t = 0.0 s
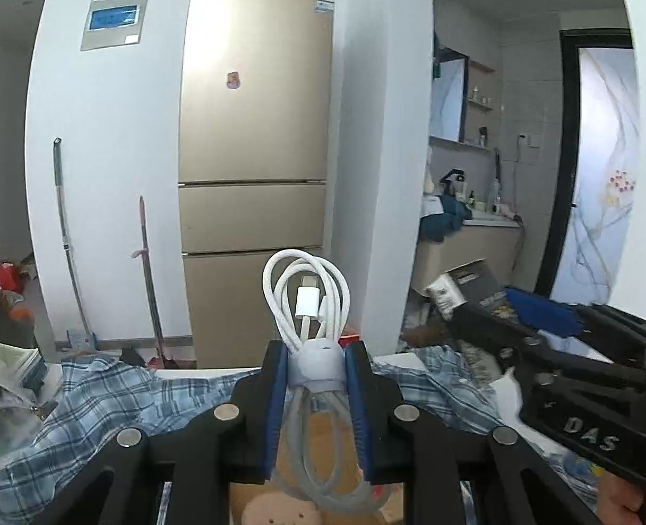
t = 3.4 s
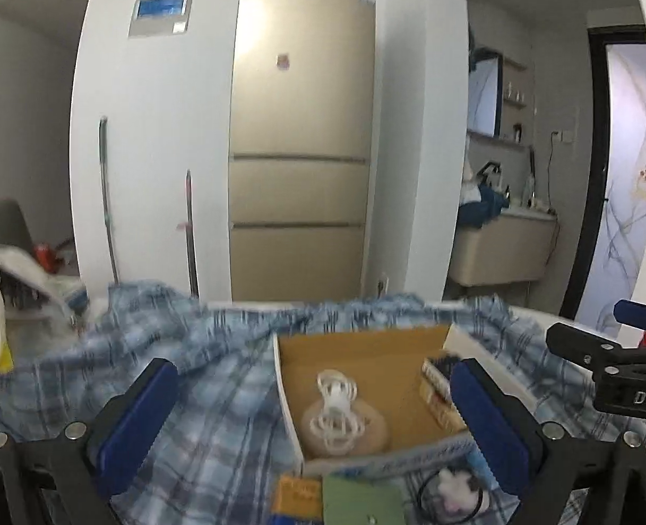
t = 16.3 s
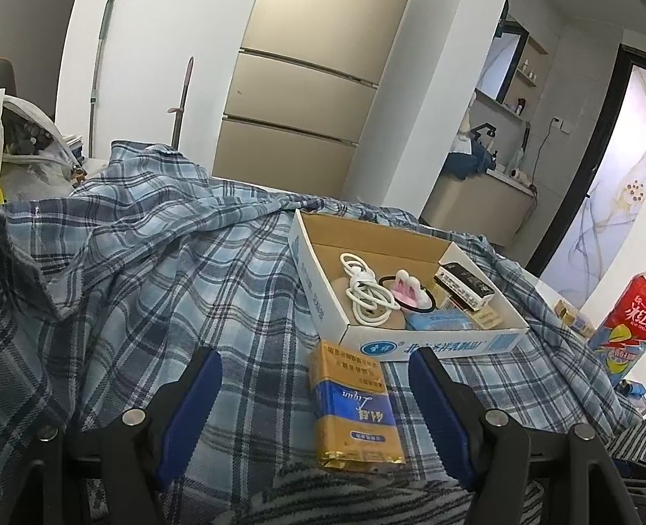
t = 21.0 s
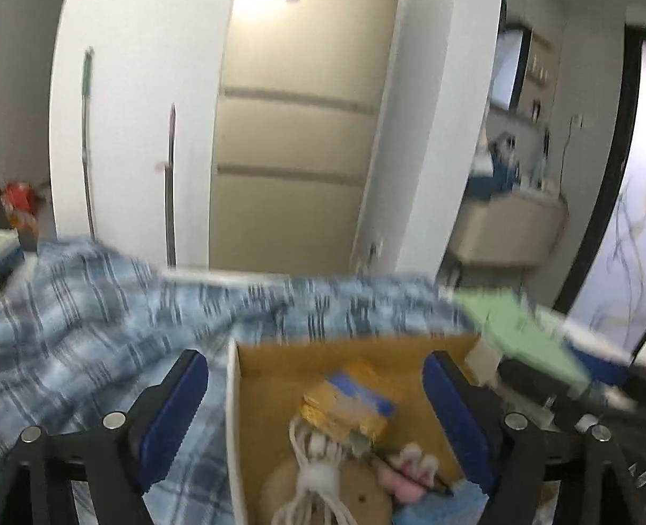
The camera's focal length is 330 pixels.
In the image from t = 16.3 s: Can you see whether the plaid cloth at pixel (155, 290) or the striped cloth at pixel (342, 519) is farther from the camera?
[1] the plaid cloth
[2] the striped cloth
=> [1] the plaid cloth
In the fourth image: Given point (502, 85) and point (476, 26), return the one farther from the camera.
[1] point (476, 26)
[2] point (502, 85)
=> [2] point (502, 85)
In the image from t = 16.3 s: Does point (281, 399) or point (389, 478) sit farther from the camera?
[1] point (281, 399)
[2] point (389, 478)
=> [1] point (281, 399)
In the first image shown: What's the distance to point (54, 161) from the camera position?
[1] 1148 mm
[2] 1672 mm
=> [1] 1148 mm
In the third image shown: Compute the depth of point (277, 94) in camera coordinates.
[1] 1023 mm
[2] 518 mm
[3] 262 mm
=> [1] 1023 mm
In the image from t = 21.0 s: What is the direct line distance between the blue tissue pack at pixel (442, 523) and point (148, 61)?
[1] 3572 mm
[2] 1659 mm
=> [2] 1659 mm
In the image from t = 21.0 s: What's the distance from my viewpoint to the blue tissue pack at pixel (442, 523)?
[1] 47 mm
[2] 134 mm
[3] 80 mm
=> [2] 134 mm
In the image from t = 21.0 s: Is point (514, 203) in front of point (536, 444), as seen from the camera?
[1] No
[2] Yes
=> [1] No
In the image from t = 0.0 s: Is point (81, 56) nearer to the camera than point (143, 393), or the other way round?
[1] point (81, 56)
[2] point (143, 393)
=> [2] point (143, 393)
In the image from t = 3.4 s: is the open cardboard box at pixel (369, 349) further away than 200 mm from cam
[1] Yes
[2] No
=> [1] Yes
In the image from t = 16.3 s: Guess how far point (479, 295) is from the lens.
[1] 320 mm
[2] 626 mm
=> [1] 320 mm
